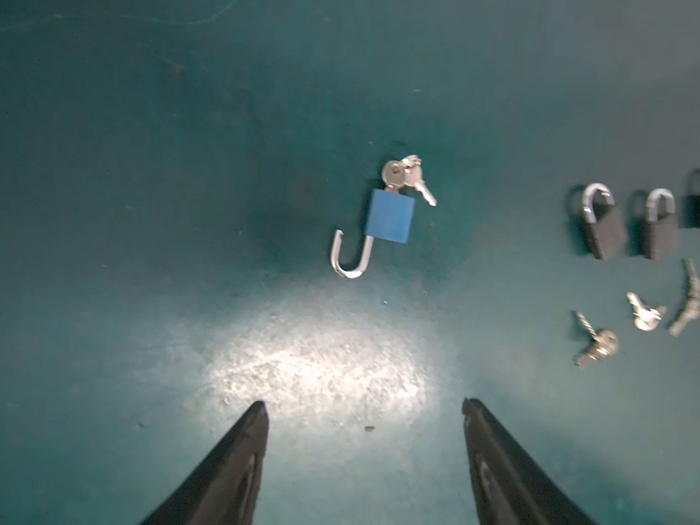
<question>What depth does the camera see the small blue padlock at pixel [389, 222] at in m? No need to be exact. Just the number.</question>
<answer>0.16</answer>
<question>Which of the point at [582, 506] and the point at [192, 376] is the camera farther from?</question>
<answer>point at [582, 506]</answer>
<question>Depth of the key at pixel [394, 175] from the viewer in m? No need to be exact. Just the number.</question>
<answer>0.16</answer>
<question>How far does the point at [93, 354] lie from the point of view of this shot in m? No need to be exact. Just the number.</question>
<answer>0.14</answer>
